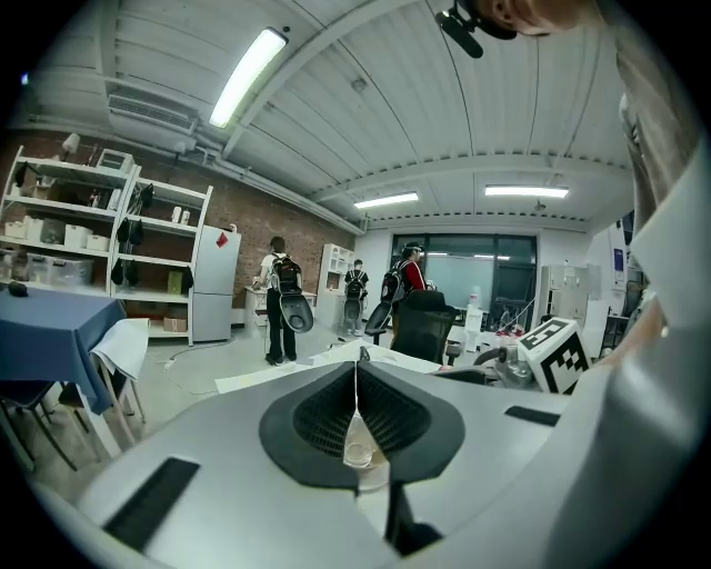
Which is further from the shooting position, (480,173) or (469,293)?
(469,293)

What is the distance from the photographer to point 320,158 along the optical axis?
7.326ft

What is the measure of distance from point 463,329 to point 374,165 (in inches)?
137.67

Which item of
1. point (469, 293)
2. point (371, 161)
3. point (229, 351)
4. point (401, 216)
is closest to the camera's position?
point (229, 351)

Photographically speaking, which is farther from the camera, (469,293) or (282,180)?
(469,293)

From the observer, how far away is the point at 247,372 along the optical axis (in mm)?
1450

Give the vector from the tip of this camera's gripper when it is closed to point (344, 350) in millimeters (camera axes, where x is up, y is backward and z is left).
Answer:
(-269, -630, 48)

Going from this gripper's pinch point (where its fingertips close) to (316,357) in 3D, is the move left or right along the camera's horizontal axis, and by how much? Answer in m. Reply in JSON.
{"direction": "left", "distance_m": 0.158}

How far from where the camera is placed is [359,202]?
2907 millimetres

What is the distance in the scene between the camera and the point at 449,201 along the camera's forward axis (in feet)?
9.538

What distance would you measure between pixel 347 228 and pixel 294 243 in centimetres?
150.9

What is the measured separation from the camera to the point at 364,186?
2602 mm

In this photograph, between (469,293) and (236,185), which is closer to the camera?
(236,185)

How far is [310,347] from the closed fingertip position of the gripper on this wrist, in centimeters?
258.6

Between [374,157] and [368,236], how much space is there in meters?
2.651

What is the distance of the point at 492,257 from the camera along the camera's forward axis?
314.0 cm

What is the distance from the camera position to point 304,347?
239.3cm

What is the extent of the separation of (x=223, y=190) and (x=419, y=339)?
338.3 cm

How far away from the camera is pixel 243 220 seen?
2490 millimetres

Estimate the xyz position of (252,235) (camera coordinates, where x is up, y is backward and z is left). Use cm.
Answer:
(80.6, -265.7, 177.5)

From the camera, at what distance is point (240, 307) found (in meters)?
2.588

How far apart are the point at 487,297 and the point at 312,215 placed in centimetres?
433.6

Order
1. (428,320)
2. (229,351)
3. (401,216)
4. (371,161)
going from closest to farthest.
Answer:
(428,320) < (229,351) < (371,161) < (401,216)

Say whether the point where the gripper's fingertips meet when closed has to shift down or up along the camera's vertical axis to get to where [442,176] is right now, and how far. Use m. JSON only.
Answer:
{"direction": "up", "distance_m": 1.707}

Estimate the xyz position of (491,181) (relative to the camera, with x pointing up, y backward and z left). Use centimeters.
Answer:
(156.0, -197.8, -216.8)

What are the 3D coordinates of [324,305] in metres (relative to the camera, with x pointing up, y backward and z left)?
(-0.555, -3.773, 0.653)

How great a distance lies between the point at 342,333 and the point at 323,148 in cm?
320.3
